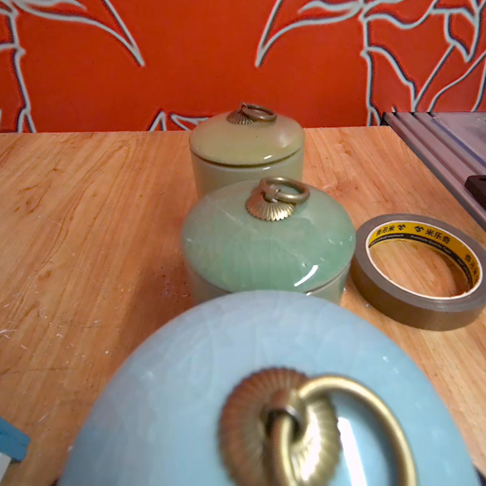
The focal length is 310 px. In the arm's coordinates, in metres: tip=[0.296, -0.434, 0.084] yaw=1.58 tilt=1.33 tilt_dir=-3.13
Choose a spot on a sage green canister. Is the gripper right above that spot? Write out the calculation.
Sage green canister: pixel (269, 235)
Where the gripper would land: (270, 429)
Gap right in the image ≈ 0.001 m
Gap up in the image ≈ 0.060 m
Image right, in the arm's axes = (cos(yaw), sin(yaw)) = (cos(1.58), sin(1.58)) = (-0.009, 1.000)
Image up, in the arm's axes = (-sin(yaw), cos(yaw)) = (-1.000, -0.009)
Move = gap right × image right + gap up × image up = 0.001 × (-0.009, 1.000) + 0.060 × (-1.000, -0.009) = (-0.060, 0.000) m
Target = tip + move = (0.296, -0.434) + (-0.060, 0.000) = (0.236, -0.434) m
Length of the move = √((-0.060)² + 0.000²) = 0.060 m
Lined up (within 0.02 m)? 0.060 ≥ 0.02, so no
